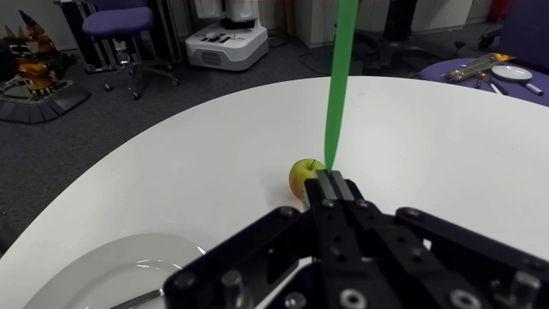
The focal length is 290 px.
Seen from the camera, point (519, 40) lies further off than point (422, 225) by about 118 cm.
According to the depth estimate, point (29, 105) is 217 cm from the camera.
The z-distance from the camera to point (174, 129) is 71 cm.
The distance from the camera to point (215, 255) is 9 cm.
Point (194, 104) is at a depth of 229 cm.
